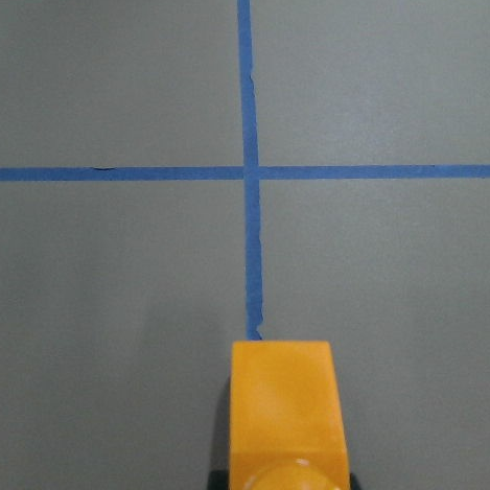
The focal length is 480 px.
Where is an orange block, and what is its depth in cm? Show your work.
Position in the image: (287, 429)
Edge pixels: (231, 415), (341, 415)
Size in pixels = 341 - 231 = 110 px
Physical size ≈ 3.8 cm
Distance from the camera = focal length * physical size / size in pixels = 480 * 3.8 / 110 = 16.6 cm
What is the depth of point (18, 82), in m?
0.344
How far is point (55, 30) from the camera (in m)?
0.367
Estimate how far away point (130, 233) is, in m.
0.294
